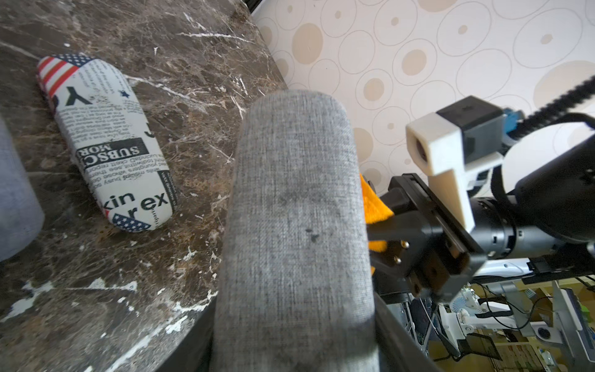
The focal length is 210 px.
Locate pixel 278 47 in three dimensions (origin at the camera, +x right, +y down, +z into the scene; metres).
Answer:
(-0.055, -0.430, 0.697)

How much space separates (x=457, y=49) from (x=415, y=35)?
10.6 centimetres

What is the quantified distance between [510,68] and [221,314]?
742 millimetres

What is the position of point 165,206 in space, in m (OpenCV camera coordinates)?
(-0.119, 0.018, 0.191)

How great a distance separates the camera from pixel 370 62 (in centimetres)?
60.2

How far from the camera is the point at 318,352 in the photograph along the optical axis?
67 mm

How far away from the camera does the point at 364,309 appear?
7.4 centimetres

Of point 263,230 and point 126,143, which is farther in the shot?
point 126,143

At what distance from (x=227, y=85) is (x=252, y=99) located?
6.4 cm

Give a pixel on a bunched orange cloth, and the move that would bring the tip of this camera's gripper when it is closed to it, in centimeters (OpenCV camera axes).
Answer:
(375, 208), offset (6.6, -3.3, 7.7)

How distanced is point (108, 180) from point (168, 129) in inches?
4.50

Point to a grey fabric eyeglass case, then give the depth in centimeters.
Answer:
(296, 225), 7.9 centimeters

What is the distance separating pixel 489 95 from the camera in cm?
51.8

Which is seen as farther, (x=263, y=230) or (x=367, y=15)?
(x=367, y=15)

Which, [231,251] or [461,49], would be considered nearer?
[231,251]

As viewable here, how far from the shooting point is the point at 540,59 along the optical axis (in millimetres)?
467

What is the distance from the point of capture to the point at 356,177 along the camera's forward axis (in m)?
0.092

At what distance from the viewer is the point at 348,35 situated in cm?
60.7

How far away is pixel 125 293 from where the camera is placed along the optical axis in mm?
172

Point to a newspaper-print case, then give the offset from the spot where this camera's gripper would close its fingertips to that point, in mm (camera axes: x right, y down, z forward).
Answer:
(106, 138), offset (-157, -87, 77)
